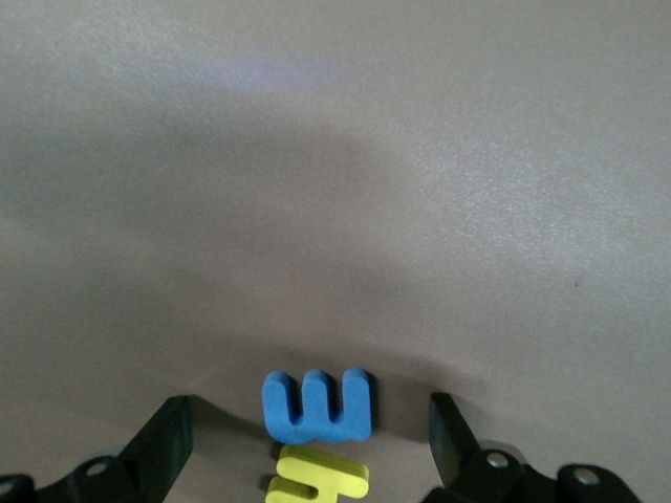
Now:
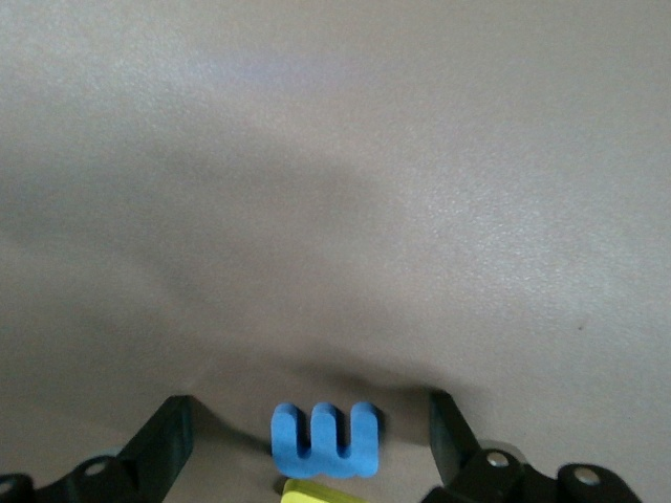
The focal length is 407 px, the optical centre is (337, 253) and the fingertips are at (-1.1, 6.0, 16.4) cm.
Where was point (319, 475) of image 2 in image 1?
[312, 440]
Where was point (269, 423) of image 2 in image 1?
[261, 395]
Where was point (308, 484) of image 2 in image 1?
[302, 450]
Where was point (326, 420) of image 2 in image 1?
[317, 387]
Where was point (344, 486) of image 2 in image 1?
[339, 451]
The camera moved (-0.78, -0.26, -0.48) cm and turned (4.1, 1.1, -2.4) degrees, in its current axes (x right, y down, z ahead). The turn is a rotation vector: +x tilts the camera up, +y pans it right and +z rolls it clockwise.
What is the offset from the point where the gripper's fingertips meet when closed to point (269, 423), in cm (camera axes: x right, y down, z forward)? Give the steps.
In image 1: (261, 395)
Lens distortion: small
Without the rotation = (261, 395) rotated by (-4.1, -1.1, 2.4) degrees = (244, 426)
Parallax in x = 244 − 269 = -25 px
Pixels from centre = 244 − 337 = -93 px
Depth = (focal length × move right − pixels from centre × move ahead) ÷ parallax = (407 × (-0.78) − (-93) × (-0.48)) ÷ (-25) = (-317.46 − 44.64) ÷ (-25) = -362.1 ÷ (-25) = 14.5 cm
Right of the camera = (x − centre x) × depth ÷ focal length = (269 − 337) × 14.5 ÷ 407 = -2.4 cm
Down from the camera = (y − centre y) × depth ÷ focal length = (423 − 253) × 14.5 ÷ 407 = 6.1 cm
Offset = (right, down, depth) − fingertips = (-2.4, 6.1, 14.5) − (-1.1, 6.0, 16.4) = (-1.3, 0.1, -1.9) cm
Between the fingers? yes
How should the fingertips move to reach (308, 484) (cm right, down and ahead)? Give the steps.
In image 1: (302, 450)
Lens distortion: small
Without the rotation = (302, 450) rotated by (-4.1, -1.1, 2.4) degrees = (283, 486)
Parallax in x = 283 − 308 = -25 px
Pixels from centre = 283 − 337 = -54 px
Depth = (focal length × move right − pixels from centre × move ahead) ÷ parallax = (407 × (-0.78) − (-54) × (-0.48)) ÷ (-25) = (-317.46 − 25.92) ÷ (-25) = -343.38 ÷ (-25) = 13.7 cm
Right of the camera = (x − centre x) × depth ÷ focal length = (308 − 337) × 13.7 ÷ 407 = -1.0 cm
Down from the camera = (y − centre y) × depth ÷ focal length = (484 − 253) × 13.7 ÷ 407 = 7.8 cm
Offset = (right, down, depth) − fingertips = (-1.0, 7.8, 13.7) − (-1.1, 6.0, 16.4) = (0.1, 1.8, -2.7) cm
Between the fingers? maybe
